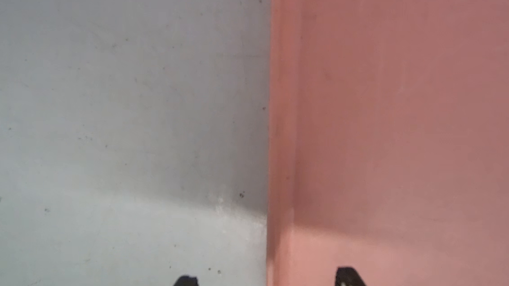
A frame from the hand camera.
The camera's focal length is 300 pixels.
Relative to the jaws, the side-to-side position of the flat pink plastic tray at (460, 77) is 0.073 m right.
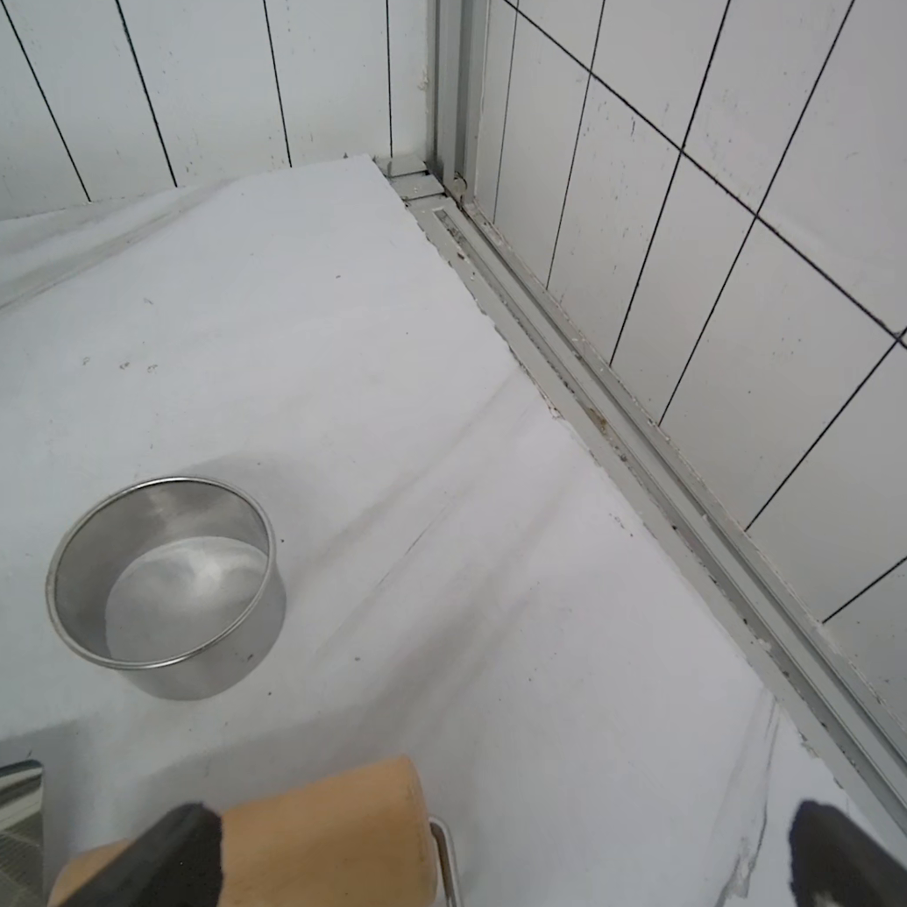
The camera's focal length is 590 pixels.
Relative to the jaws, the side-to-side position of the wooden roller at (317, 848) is 0.051 m left.
